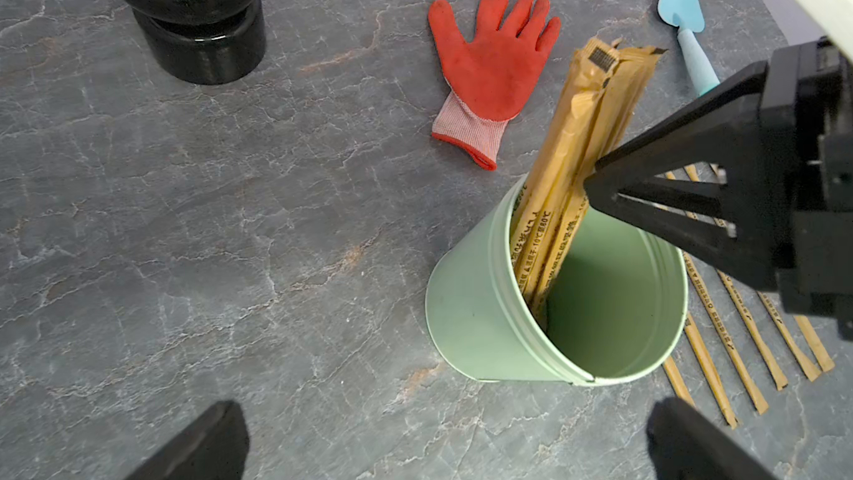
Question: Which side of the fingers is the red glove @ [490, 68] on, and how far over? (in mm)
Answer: Right by 52 mm.

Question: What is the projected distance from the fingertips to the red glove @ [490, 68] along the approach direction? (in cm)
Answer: Approx. 37.1 cm.

